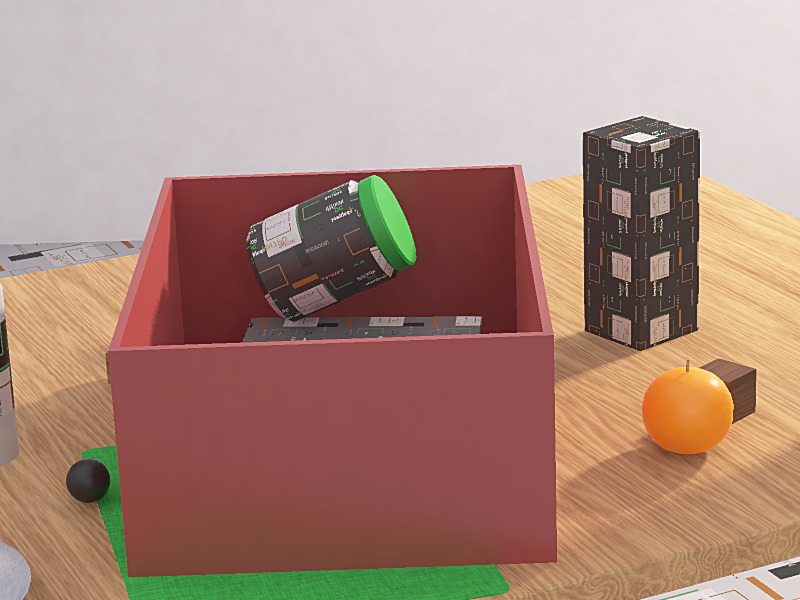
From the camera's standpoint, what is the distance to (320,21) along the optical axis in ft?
14.138

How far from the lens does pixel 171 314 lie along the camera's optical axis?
72.04 inches

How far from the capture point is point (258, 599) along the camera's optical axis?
152.2 centimetres

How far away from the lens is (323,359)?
1.504 meters

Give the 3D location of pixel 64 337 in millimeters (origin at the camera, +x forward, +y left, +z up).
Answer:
(2013, 302, -34)

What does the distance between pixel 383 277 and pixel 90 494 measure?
0.297 meters

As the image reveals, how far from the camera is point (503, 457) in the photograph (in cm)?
153.0

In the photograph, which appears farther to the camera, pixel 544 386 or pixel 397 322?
pixel 397 322

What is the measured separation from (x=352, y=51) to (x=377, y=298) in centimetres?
246.9

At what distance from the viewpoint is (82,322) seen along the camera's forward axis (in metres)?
2.047

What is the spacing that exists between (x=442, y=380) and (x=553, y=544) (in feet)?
0.478

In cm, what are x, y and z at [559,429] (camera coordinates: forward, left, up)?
(177.7, -12.7, -10.3)

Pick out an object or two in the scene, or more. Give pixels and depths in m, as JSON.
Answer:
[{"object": "box", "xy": [641, 231], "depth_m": 1.890}]

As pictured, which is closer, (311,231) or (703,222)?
(311,231)

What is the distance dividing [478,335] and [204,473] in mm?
212

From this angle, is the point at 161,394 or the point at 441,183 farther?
the point at 441,183

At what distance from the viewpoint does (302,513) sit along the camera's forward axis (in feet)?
5.065

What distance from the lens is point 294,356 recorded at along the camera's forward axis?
1.504 meters
